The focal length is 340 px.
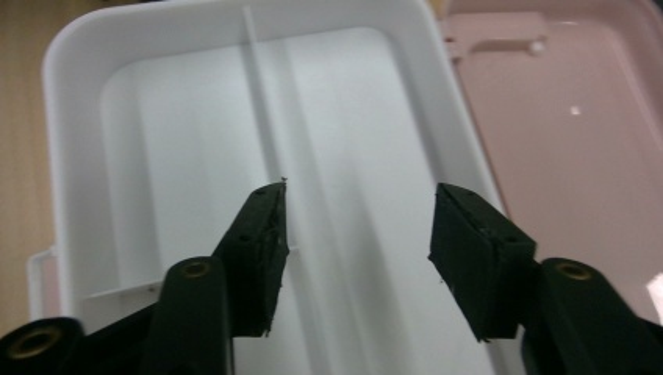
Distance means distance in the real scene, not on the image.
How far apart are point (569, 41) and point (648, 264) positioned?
0.463ft

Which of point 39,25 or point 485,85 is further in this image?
point 39,25

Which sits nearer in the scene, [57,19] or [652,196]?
[652,196]

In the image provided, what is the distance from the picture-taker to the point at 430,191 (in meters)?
0.162

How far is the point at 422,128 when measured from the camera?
0.547ft

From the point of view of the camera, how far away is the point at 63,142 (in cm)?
12.4

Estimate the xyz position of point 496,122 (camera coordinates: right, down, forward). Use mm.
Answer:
(95, -37, 194)

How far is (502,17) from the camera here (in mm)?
195

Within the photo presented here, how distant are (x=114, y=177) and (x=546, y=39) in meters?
0.251

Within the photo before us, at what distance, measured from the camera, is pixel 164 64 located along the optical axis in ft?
0.535

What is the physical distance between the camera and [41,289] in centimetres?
22.5

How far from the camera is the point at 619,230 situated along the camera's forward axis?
19.0 cm

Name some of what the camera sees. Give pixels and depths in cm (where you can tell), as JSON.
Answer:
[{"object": "pink lid", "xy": [563, 100], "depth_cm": 20.6}, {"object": "white tray", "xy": [157, 117]}]

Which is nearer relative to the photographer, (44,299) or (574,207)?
(574,207)

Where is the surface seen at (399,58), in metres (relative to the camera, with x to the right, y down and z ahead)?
(0.035, -0.065, 0.172)

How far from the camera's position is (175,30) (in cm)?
15.1

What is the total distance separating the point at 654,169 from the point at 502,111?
0.099 meters

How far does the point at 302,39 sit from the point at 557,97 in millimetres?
157
